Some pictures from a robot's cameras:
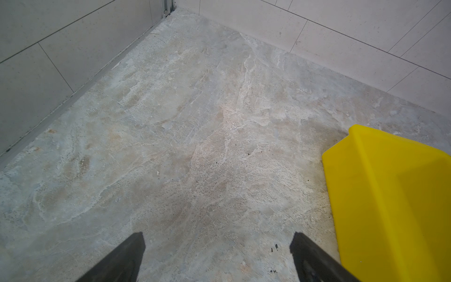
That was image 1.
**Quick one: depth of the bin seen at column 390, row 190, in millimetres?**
277 millimeters

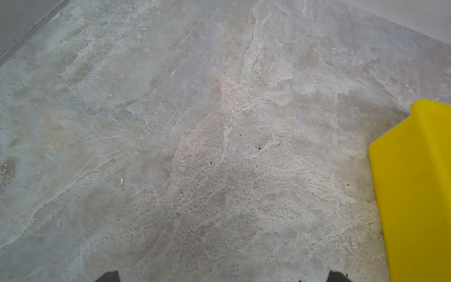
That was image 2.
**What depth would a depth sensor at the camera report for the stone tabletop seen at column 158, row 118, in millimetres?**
234 millimeters

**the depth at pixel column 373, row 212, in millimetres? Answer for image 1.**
183 millimeters

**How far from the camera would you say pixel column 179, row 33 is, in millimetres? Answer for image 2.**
301 millimeters

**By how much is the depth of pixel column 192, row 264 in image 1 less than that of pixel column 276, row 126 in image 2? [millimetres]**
83 millimeters

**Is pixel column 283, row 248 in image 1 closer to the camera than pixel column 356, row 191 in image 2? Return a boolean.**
True

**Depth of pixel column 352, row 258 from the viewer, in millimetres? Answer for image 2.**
203 millimeters

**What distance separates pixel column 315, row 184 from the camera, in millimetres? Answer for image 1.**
257 millimeters

